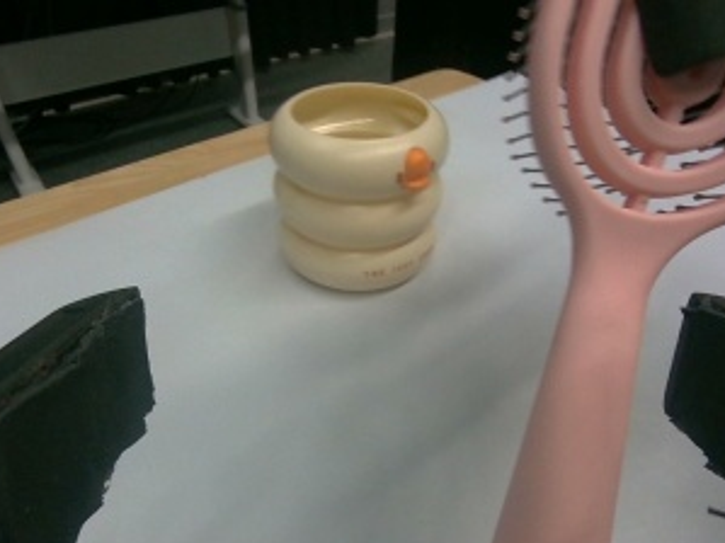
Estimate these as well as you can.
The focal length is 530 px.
<question>If you covered the half of the photo that doesn't show the hairbrush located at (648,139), which half would stay visible, right or left?</question>
<answer>right</answer>
<question>To tow the hairbrush further from the centre of the photo, which side of it should the rope be tied to, right or left?</question>
<answer>right</answer>
